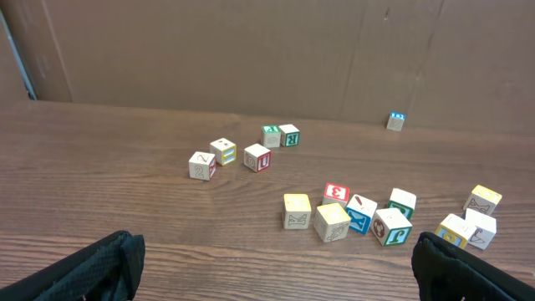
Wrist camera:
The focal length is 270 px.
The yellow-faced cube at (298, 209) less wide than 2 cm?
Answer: No
